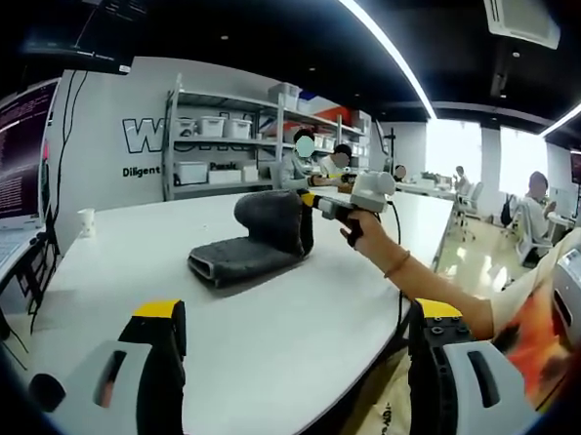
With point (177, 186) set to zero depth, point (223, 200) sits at -1.02 m.
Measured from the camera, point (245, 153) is 3.10 m away.
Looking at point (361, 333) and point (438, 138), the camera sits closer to point (361, 333).
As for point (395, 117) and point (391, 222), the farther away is point (395, 117).
